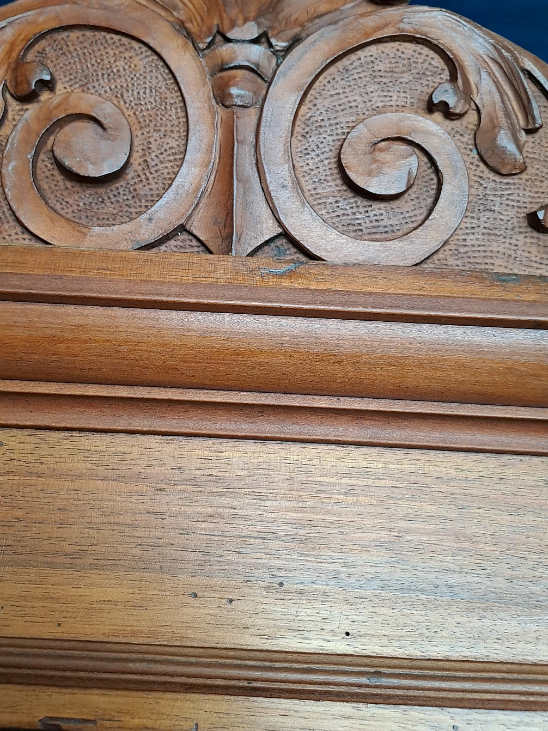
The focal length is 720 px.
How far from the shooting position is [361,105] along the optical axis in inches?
18.4

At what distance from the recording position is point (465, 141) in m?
0.47

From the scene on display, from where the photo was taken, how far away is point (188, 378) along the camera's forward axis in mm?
423

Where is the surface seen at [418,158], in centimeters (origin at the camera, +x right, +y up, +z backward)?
(9, 13, -46)

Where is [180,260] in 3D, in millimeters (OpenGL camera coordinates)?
(-56, 63, -424)

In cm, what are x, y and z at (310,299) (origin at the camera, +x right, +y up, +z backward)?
(2, 4, -42)

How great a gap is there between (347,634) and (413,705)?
51 millimetres

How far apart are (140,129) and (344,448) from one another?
9.5 inches

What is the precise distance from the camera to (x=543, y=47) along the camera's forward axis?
70cm

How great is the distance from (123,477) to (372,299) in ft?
0.60

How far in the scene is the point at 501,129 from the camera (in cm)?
47

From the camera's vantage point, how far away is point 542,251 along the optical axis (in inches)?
18.3

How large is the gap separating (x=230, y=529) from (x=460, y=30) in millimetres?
359

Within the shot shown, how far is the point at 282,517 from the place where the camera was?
0.43m

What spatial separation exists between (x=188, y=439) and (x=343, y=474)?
0.32 ft

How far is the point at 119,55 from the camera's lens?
1.53ft

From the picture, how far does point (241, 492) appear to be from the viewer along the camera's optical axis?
43cm

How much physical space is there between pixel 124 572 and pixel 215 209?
23cm
